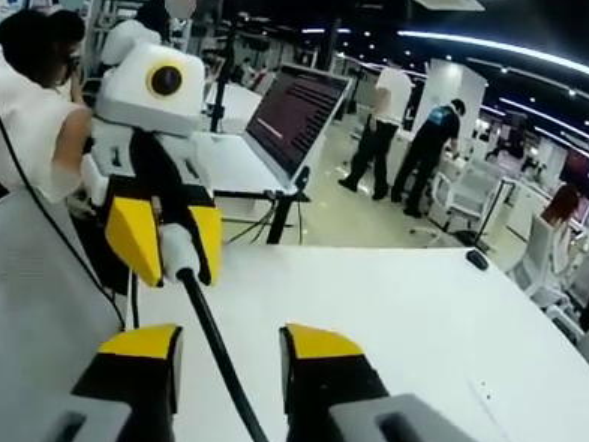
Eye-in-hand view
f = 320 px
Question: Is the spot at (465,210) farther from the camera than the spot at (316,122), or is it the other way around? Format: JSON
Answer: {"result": "spot at (465,210)"}

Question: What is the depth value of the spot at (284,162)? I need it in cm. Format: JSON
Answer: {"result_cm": 64.2}

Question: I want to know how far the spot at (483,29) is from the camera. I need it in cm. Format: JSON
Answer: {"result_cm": 322.7}

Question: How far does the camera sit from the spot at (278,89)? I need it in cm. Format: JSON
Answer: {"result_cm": 77.0}

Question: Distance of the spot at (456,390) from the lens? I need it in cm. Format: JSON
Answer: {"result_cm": 45.9}

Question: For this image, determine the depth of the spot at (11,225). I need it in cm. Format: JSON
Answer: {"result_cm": 20.0}

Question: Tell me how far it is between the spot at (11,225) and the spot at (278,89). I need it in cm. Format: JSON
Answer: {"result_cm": 70.4}

